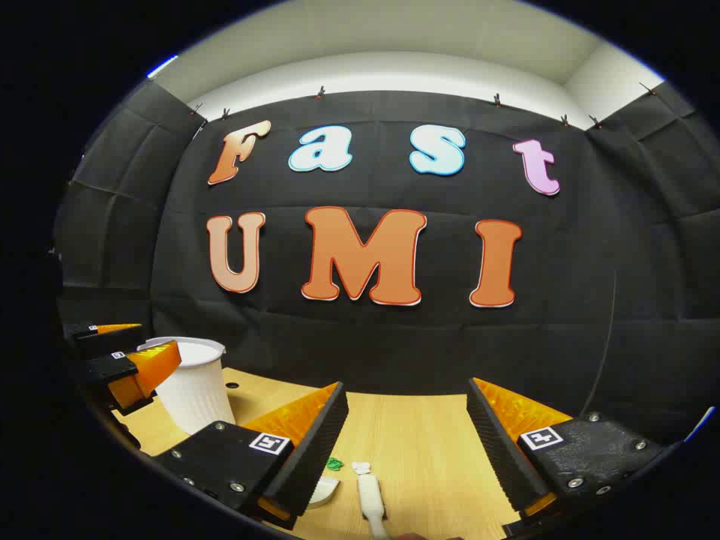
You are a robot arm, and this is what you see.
Distance of point 483,244 from the lens? [inches] Just the number.
20.7

Distance of point 239,297 from the lens? [inches] Just the number.
24.1

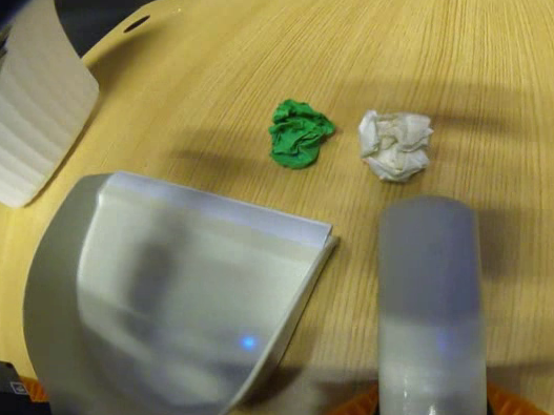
Distance of point 500,164 from the lens? [inches] Just the number.
5.5

Distance of point 339,140 from the lens? [inches] Just the number.
7.2

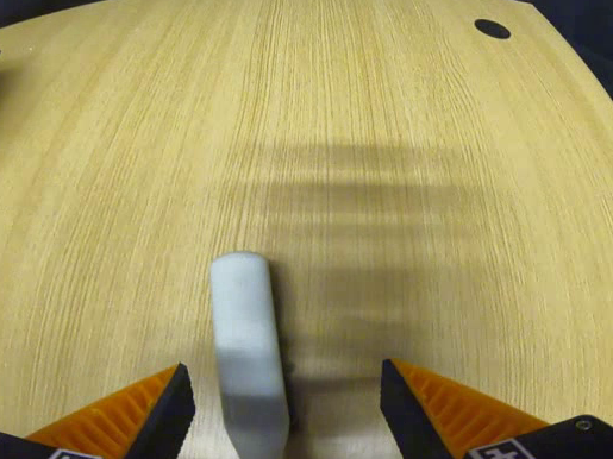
Distance of point 557,366 from the lens? [inches] Just the number.
8.2

Distance of point 10,416 from the lens? [inches] Just the number.
7.4

